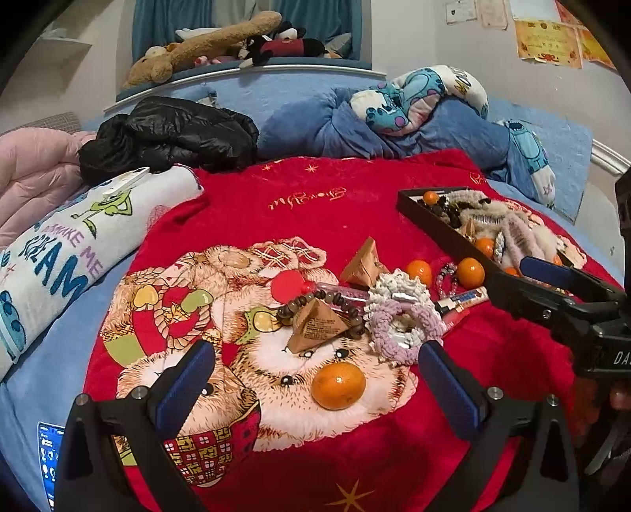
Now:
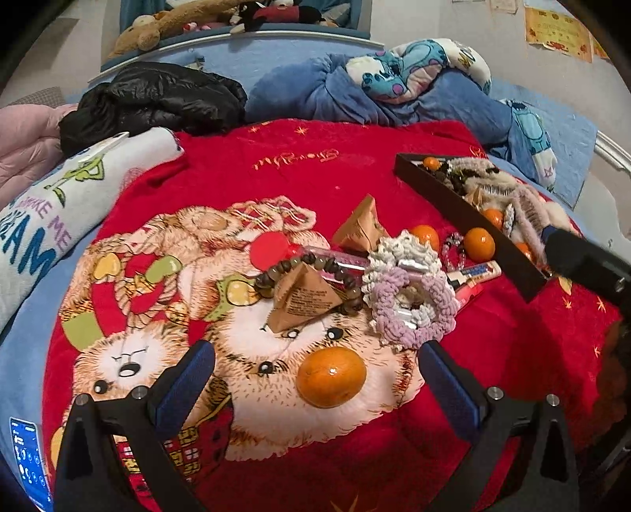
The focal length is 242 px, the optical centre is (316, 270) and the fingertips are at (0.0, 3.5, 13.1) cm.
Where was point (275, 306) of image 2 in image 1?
[293, 332]
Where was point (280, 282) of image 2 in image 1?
[298, 314]
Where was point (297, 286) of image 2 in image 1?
[311, 316]
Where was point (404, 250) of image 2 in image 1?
[397, 285]
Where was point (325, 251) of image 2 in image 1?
[334, 286]
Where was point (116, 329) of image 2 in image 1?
[157, 349]
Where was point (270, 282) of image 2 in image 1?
[290, 313]
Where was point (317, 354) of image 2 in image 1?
[326, 368]
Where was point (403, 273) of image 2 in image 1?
[396, 303]
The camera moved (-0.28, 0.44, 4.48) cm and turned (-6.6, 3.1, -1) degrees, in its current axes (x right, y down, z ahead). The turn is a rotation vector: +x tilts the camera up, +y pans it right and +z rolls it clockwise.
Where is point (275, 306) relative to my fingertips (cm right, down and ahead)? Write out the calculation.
In image 1: (293, 332)
Lens distortion: small
Corrected for the turn = (293, 332) rotated by (6.6, -3.1, 1) degrees = (280, 303)
Disparity in x = 280 - 275 = 5 px, too small to triangulate
Depth ~ 15.8 cm
Right of the camera = (x - centre x) * depth / focal length = (275 - 316) * 15.8 / 242 = -2.7 cm
Down from the camera = (y - centre y) * depth / focal length = (306 - 270) * 15.8 / 242 = 2.4 cm
From the fingertips = (right, down, depth) - fingertips = (-2.7, 2.4, 15.8) - (0.0, 3.5, 13.1) = (-2.7, -1.1, 2.7) cm
Is that point where the fingertips would close? no
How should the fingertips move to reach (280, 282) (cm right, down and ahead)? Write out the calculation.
In image 1: (298, 314)
Lens distortion: small
Corrected for the turn = (298, 314) rotated by (6.6, -3.1, 1) degrees = (285, 285)
Disparity in x = 285 - 280 = 5 px, too small to triangulate
Depth ~ 16.3 cm
Right of the camera = (x - centre x) * depth / focal length = (280 - 316) * 16.3 / 242 = -2.4 cm
Down from the camera = (y - centre y) * depth / focal length = (282 - 270) * 16.3 / 242 = 0.8 cm
From the fingertips = (right, down, depth) - fingertips = (-2.4, 0.8, 16.3) - (0.0, 3.5, 13.1) = (-2.4, -2.7, 3.2) cm
Is that point where the fingertips would close? no
